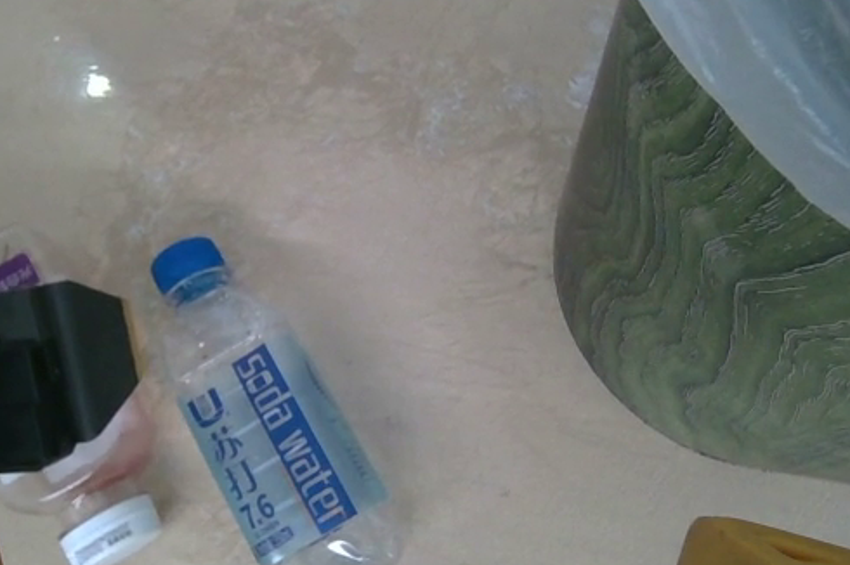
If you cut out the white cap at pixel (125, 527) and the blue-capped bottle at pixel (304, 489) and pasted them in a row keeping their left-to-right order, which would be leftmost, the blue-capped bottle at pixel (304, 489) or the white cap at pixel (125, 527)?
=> the white cap
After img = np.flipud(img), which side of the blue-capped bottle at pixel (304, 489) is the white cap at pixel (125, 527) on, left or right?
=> left
